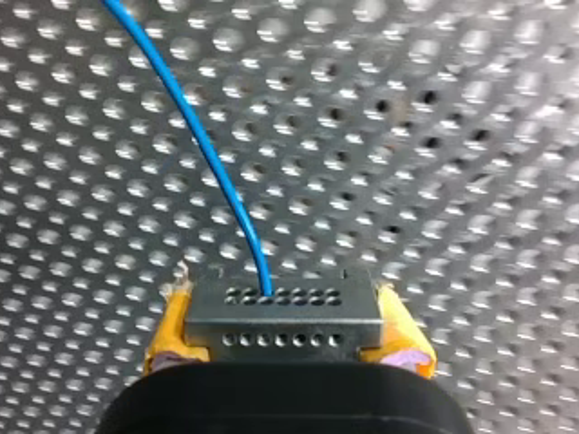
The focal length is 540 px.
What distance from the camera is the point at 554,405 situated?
285 millimetres

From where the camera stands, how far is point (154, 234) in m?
0.280

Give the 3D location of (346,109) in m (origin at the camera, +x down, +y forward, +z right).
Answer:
(-0.047, 0.240, 0.025)

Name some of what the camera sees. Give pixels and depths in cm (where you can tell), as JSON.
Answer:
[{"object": "blue cable", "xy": [199, 140]}, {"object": "grey connector", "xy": [283, 313], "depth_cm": 11.3}]

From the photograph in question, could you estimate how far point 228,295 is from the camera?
12.0cm

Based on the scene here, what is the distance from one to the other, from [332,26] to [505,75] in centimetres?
7.3

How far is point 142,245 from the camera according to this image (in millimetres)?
287

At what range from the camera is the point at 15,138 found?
27.1 centimetres

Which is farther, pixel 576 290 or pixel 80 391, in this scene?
pixel 80 391

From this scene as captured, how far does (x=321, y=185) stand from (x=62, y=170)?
13.1cm

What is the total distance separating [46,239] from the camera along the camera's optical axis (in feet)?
0.966

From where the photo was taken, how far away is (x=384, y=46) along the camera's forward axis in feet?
0.747

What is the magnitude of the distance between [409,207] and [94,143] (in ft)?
0.507

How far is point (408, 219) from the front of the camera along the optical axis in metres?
0.256

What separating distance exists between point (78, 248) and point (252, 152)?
11.4 cm

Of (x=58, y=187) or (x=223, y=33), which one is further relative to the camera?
(x=58, y=187)

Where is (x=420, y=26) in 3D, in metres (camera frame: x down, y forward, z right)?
(-0.076, 0.223, 0.052)

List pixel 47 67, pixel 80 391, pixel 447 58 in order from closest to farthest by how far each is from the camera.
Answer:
1. pixel 447 58
2. pixel 47 67
3. pixel 80 391
